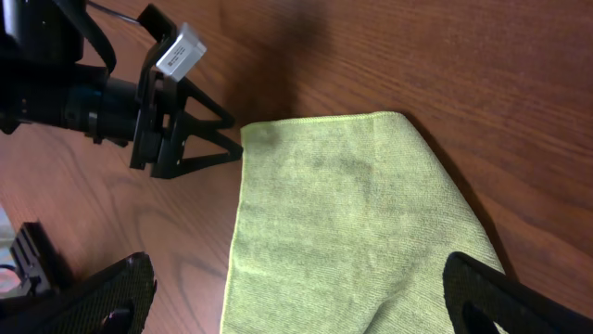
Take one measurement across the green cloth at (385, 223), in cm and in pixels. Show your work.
Real span ≈ 23.9 cm
Opposite edges: (236, 223), (479, 223)
Span in the image = 479 − 236 = 243 px
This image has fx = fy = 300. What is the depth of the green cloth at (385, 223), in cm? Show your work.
Depth = focal length × real span / span in the image = 300 × 23.9 / 243 = 29.5 cm
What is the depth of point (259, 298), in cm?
31.5
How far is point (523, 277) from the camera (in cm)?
22.0
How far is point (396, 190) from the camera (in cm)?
27.4
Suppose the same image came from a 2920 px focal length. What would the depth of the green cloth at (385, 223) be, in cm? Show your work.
Depth = focal length × real span / span in the image = 2920 × 23.9 / 243 = 287.2 cm
